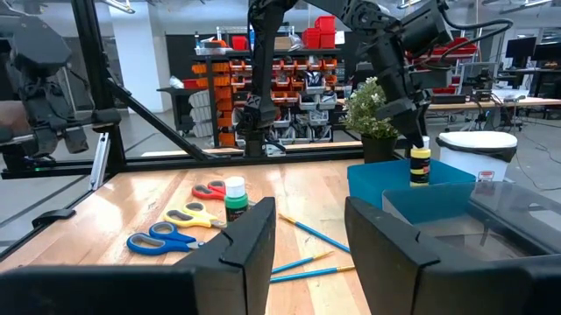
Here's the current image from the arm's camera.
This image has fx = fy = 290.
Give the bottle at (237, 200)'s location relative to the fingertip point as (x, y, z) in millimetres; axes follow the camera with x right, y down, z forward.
(-73, 38, 283)
